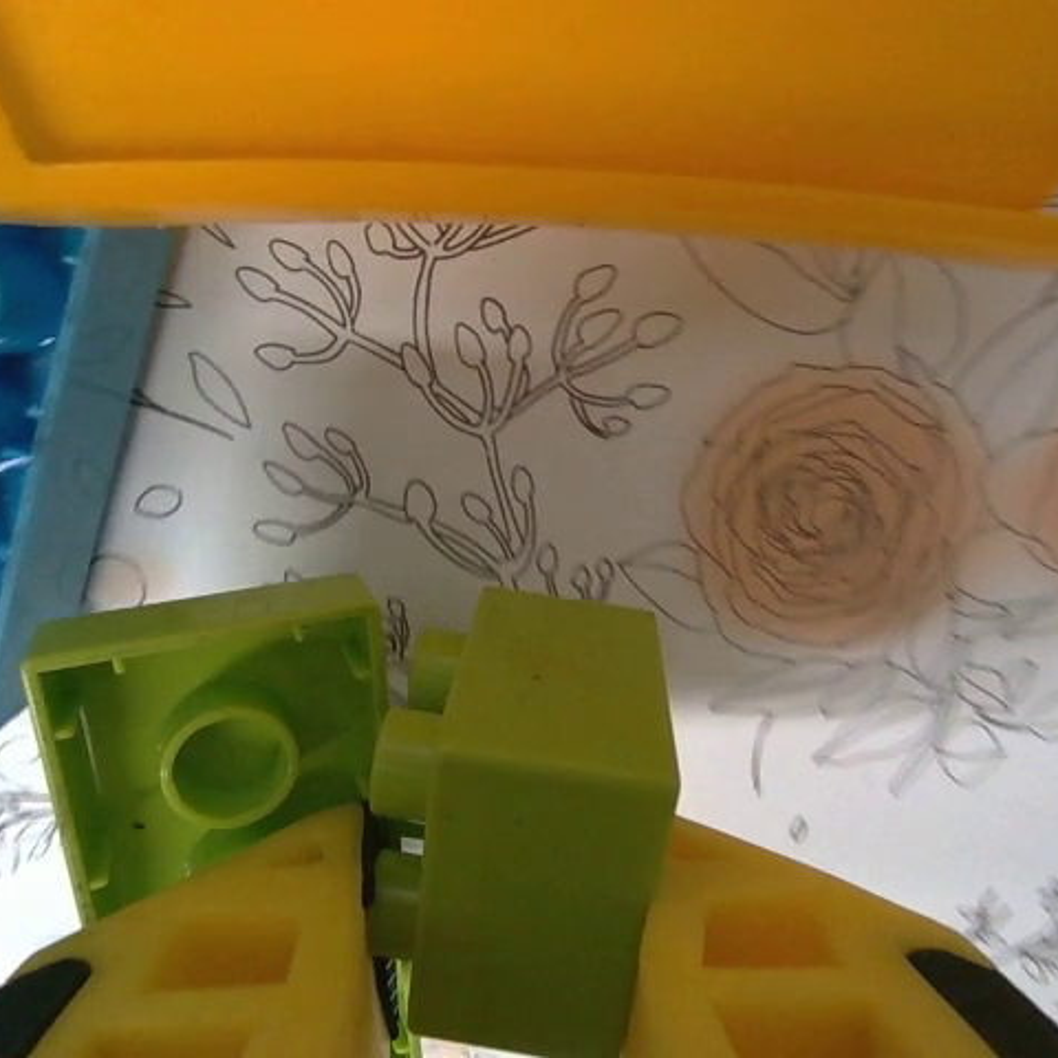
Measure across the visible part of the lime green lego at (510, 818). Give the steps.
Actual size ≈ 2.5 cm
Edge pixels: (373, 796), (667, 845)
Size in pixels = √((667 - 373)² + (845 - 796)²) = 298 px
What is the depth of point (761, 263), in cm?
10.7
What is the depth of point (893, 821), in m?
0.124
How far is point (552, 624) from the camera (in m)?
0.084
